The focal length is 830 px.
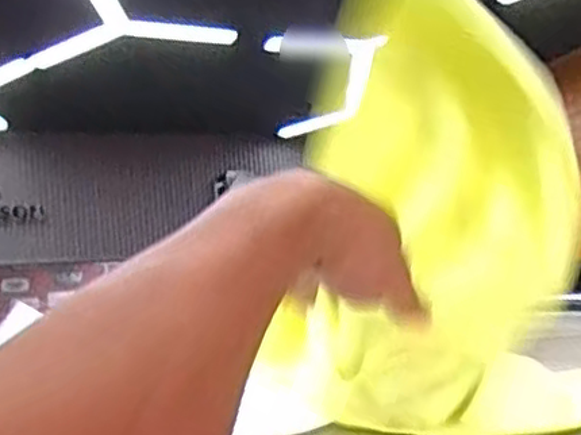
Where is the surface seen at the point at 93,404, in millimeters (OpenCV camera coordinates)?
(-56, 54, 235)

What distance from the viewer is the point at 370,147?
53.8cm

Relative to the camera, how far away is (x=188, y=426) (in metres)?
0.255

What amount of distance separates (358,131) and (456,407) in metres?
0.180

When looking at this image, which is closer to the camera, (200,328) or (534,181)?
(200,328)

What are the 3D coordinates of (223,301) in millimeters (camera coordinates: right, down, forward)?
(-24, 30, 296)

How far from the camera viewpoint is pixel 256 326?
1.033 ft

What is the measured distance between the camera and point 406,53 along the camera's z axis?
1.731 ft

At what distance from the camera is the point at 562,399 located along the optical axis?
0.481 meters

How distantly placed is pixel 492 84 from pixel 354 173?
100 millimetres

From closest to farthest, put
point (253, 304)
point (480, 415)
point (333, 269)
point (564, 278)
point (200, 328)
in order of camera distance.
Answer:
point (200, 328) < point (253, 304) < point (333, 269) < point (480, 415) < point (564, 278)

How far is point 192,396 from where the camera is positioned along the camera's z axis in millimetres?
259

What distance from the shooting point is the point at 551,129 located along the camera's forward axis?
50.9 centimetres

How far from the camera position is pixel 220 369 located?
28.2 centimetres

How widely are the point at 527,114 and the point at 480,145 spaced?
3.3cm

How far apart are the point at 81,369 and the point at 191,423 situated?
40 mm

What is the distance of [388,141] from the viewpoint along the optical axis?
1.781ft

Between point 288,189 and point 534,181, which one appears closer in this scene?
point 288,189

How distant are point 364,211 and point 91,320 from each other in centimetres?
17.5

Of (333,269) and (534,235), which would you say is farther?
(534,235)

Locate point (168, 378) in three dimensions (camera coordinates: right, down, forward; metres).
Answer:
(-0.038, 0.050, 0.255)

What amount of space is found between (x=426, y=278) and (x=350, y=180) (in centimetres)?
7.9

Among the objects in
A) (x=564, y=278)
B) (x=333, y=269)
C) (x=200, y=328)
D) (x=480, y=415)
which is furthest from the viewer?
(x=564, y=278)
